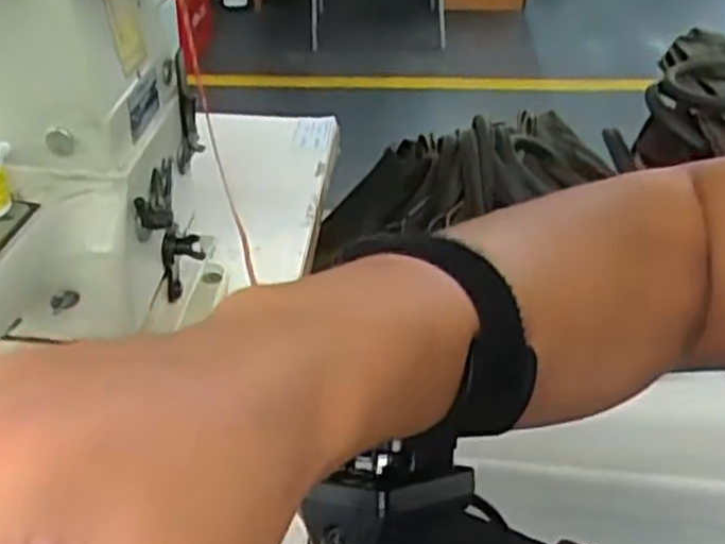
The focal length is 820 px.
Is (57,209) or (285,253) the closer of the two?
(57,209)

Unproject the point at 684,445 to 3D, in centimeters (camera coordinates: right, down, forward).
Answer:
(29.0, 15.7, 75.6)

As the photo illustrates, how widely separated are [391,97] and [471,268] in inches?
97.96

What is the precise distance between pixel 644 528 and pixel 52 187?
619 millimetres

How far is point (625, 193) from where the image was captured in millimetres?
341

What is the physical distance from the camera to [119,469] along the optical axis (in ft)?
0.48

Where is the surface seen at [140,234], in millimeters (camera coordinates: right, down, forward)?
(-128, -22, 463)

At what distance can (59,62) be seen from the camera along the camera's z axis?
1.313 ft

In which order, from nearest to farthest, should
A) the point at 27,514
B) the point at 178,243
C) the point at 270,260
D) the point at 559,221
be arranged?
1. the point at 27,514
2. the point at 559,221
3. the point at 178,243
4. the point at 270,260

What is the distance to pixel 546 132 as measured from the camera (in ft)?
3.01

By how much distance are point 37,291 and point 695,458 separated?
597 mm

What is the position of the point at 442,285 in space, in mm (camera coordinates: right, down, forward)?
(23, 4, 244)

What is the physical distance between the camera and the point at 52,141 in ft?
1.39

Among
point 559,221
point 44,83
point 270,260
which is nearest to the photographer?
point 559,221

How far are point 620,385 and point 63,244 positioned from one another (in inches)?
11.28

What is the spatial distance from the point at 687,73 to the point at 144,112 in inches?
22.44

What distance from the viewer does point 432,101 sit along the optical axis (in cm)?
281.2

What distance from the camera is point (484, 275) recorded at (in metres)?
0.26

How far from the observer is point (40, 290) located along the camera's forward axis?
0.44 meters

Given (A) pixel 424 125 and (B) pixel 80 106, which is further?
(A) pixel 424 125

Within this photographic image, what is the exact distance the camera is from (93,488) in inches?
5.61

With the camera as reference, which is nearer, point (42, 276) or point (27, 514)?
point (27, 514)

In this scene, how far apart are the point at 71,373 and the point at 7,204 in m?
0.28
